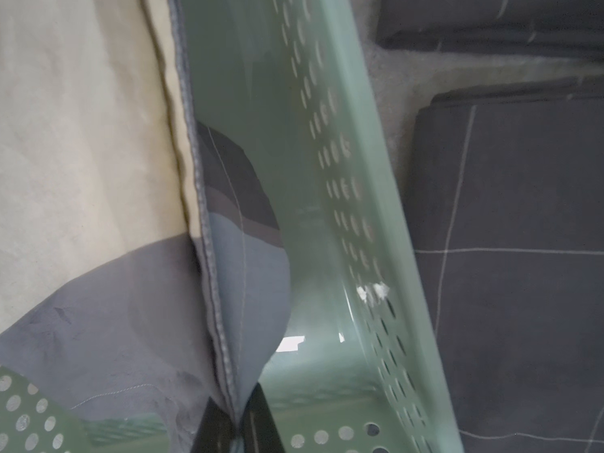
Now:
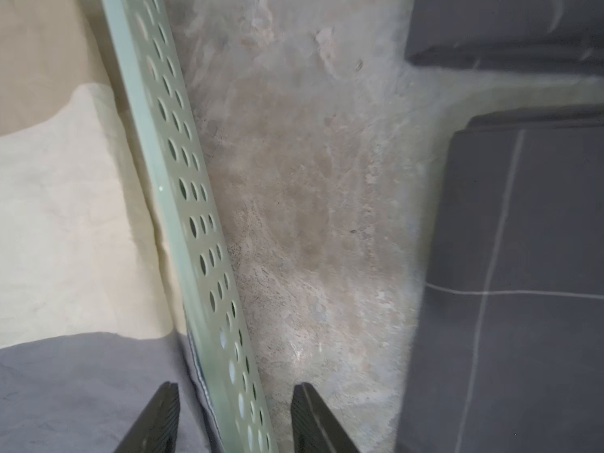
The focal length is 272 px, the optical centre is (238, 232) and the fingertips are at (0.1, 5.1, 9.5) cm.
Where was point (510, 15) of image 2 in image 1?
[465, 2]
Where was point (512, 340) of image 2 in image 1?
[468, 291]
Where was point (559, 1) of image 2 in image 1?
out of view
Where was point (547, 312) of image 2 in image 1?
[496, 265]
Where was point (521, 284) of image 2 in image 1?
[474, 242]
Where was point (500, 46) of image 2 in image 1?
[461, 29]
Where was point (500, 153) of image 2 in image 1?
[456, 126]
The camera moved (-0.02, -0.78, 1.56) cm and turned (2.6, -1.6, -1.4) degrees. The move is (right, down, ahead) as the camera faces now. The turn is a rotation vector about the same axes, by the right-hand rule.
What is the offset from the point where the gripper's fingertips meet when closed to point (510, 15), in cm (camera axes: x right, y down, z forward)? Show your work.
Same point in image 1: (465, 2)
Lens distortion: small
With the camera's turn undone = (465, 2) rotated by (-2.6, 1.6, 1.4) degrees = (475, 23)
Disparity in x = 475 - 510 = -35 px
Pixels from centre = 475 - 238 = 237 px
Depth = (focal length × move right - pixels from centre × move ahead) / disparity = (272 × (-0.02) - 237 × 1.56) / (-35) = (-5.44 - 369.72) / (-35) = -375.16 / (-35) = 10.7 cm
Right of the camera ≈ 10.7 cm
Down from the camera ≈ -8.0 cm
Offset = (right, down, depth) - fingertips = (10.7, -8.0, 10.7) - (0.1, 5.1, 9.5) = (10.6, -13.1, 1.2) cm
Is that point where the fingertips would close? no
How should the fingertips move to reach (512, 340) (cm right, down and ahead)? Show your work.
Same point in image 1: (468, 291)
Lens distortion: small
With the camera's turn undone = (468, 291) rotated by (-2.6, 1.6, 1.4) degrees = (482, 312)
Disparity in x = 482 - 512 = -30 px
Pixels from centre = 482 - 238 = 244 px
Depth = (focal length × move right - pixels from centre × move ahead) / disparity = (272 × (-0.02) - 244 × 1.56) / (-30) = (-5.44 - 380.64) / (-30) = -386.08 / (-30) = 12.9 cm
Right of the camera ≈ 13.1 cm
Down from the camera ≈ 4.8 cm
Offset = (right, down, depth) - fingertips = (13.1, 4.8, 12.9) - (0.1, 5.1, 9.5) = (13.0, -0.3, 3.4) cm
Is that point where the fingertips would close? no
